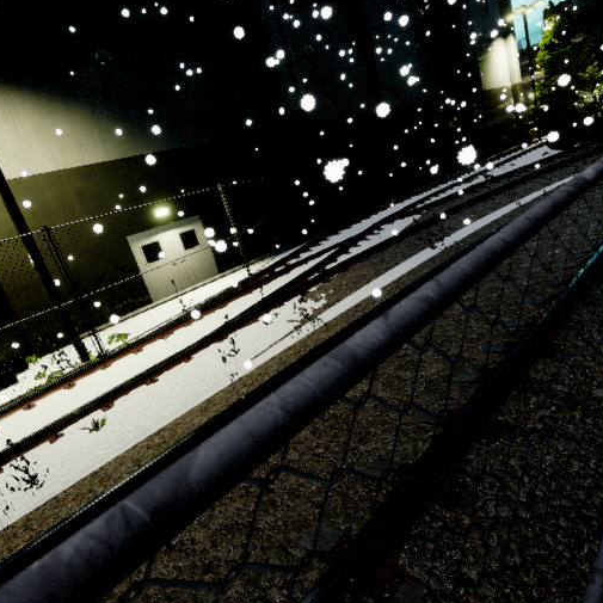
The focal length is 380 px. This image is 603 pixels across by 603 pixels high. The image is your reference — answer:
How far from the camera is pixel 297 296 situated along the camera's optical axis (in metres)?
8.14

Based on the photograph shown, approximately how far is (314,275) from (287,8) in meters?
15.0

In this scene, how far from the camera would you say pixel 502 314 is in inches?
192

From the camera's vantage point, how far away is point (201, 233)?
48.4ft

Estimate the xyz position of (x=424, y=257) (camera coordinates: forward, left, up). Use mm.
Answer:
(9015, -2788, 1008)

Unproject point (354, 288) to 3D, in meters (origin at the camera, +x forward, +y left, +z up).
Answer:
(8.04, -1.07, 0.27)

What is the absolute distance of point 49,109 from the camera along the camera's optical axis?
11.1 metres

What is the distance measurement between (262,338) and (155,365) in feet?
5.91

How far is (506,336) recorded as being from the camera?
14.3 ft

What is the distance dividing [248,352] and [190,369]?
956 millimetres

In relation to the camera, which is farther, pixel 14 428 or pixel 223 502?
pixel 14 428

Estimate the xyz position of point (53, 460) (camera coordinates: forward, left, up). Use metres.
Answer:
(4.37, 2.99, -1.92)

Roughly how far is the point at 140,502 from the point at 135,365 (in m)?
7.36

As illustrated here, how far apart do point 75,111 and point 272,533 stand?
1371cm

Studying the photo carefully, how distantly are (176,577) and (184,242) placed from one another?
1302 cm

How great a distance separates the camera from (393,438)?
3254mm

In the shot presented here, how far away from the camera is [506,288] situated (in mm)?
5616

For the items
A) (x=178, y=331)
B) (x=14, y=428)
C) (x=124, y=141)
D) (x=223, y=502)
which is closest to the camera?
(x=223, y=502)

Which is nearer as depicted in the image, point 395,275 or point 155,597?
point 155,597

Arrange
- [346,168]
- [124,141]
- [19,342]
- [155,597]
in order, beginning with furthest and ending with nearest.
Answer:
[346,168], [124,141], [19,342], [155,597]

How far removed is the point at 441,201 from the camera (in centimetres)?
1494

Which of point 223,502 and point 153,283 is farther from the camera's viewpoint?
point 153,283

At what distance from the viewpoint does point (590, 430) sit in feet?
9.41
